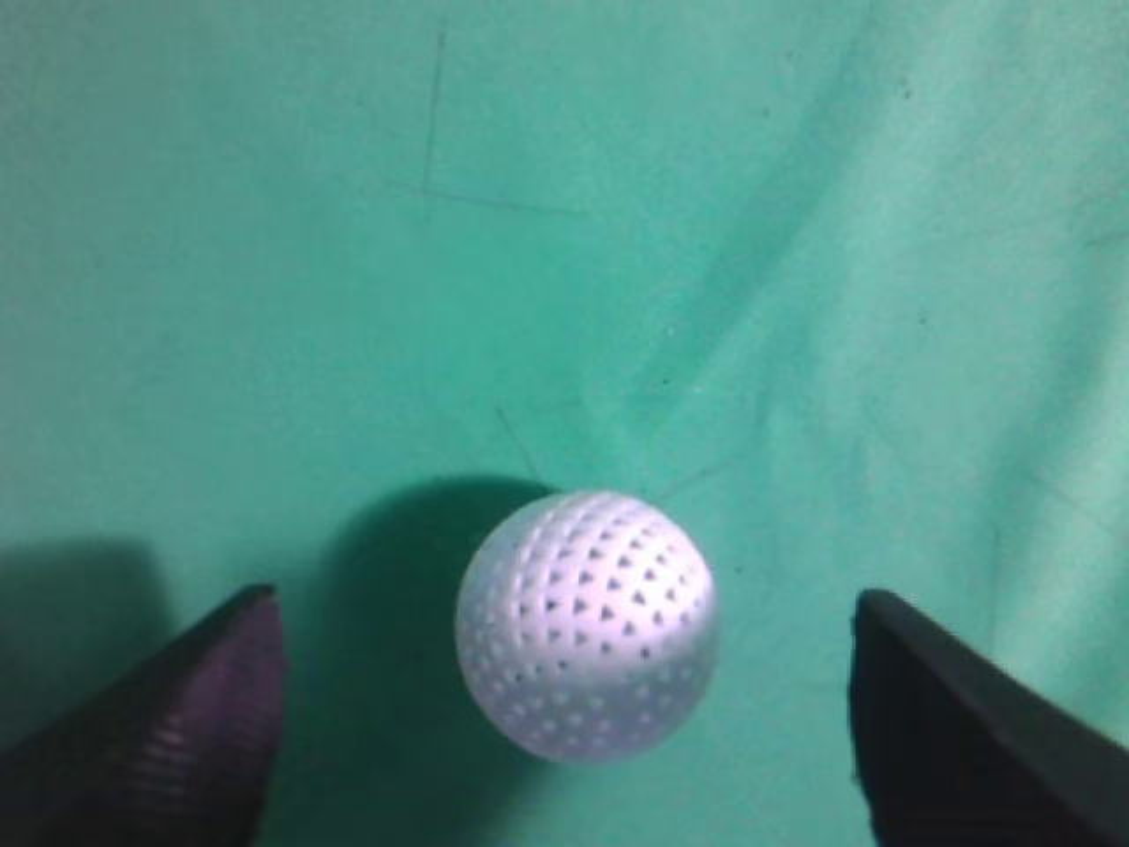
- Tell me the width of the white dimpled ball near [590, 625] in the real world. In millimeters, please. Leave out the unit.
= 38
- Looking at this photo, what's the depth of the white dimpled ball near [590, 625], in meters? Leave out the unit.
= 0.116
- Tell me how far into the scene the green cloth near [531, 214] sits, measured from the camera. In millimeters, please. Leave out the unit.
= 153
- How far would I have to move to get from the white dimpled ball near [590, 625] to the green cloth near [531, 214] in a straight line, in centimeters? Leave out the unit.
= 7.3
